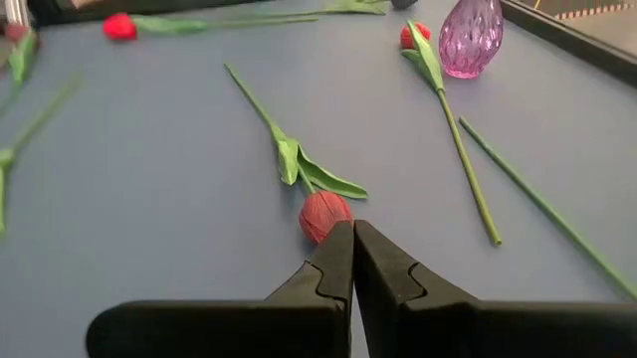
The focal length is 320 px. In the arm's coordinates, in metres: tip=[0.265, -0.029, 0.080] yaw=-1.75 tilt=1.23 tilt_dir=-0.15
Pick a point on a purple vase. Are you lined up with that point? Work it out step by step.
Purple vase: at (470, 39)
Spot straight below the gripper: (359, 339)
Offset right in the image ≈ 0.133 m
Offset up in the image ≈ 0.263 m
Image right, in the arm's axes = (cos(yaw), sin(yaw)) = (cos(-1.75), sin(-1.75)) = (-0.178, -0.984)
Image up, in the arm's axes = (-sin(yaw), cos(yaw)) = (0.984, -0.178)
Move = offset right × image right + offset up × image up = 0.133 × (-0.178, -0.984) + 0.263 × (0.984, -0.178) = (0.235, -0.178) m
Goal = tip + move = (0.265, -0.029) + (0.235, -0.178) = (0.500, -0.207) m
Length of the move = √(0.235² + (-0.178)²) = 0.295 m
Lined up (within 0.02 m)? 0.295 ≥ 0.02, so no
